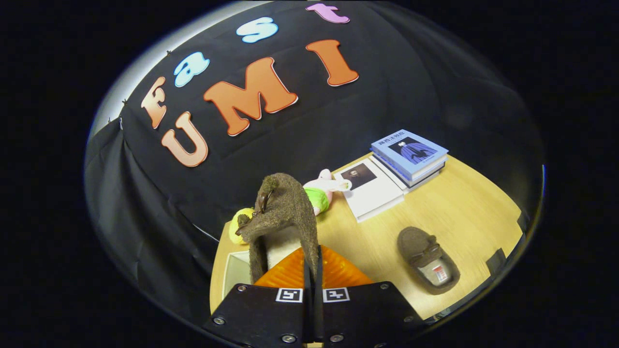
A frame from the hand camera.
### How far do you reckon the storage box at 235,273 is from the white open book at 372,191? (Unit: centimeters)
47.6 centimeters.

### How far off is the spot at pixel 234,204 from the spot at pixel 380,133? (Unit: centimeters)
94.3 centimeters.

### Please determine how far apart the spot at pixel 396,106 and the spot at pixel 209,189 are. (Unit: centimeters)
115.6 centimeters.

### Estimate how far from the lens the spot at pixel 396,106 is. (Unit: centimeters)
64.4 centimeters.

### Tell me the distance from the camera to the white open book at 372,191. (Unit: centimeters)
47.1 centimeters.

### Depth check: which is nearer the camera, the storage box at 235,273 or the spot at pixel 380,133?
The storage box at 235,273.

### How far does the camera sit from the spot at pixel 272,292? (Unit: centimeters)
6.2 centimeters.

